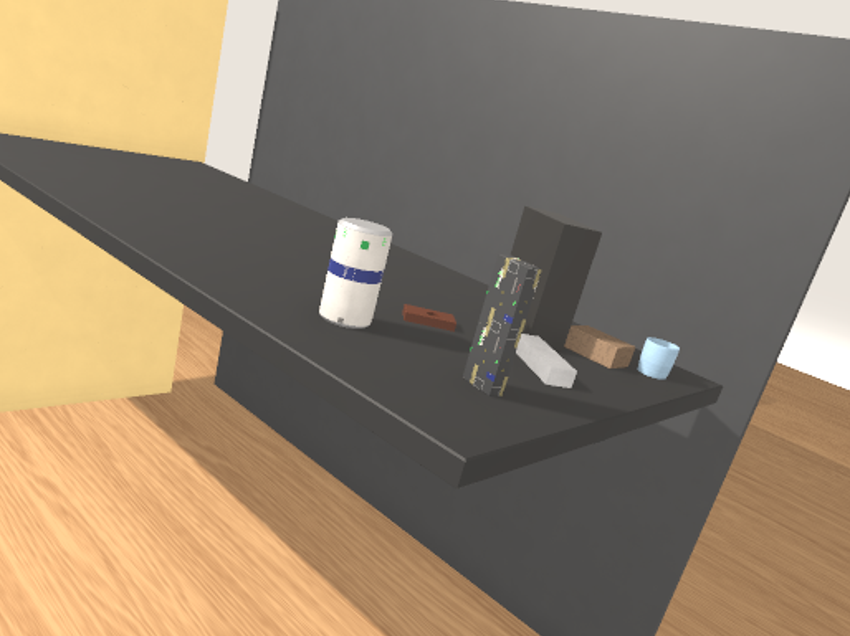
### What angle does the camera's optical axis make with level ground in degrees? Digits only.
15

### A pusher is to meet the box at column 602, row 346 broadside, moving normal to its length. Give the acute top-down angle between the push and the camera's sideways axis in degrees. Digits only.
47

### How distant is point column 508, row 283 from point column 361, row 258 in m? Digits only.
0.189

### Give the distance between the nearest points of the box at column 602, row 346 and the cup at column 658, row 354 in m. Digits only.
0.012

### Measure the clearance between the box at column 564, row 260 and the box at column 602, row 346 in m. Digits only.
0.016

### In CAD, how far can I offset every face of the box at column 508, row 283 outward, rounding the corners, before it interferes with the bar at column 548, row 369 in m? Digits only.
0.095

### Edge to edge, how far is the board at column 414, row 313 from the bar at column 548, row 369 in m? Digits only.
0.080

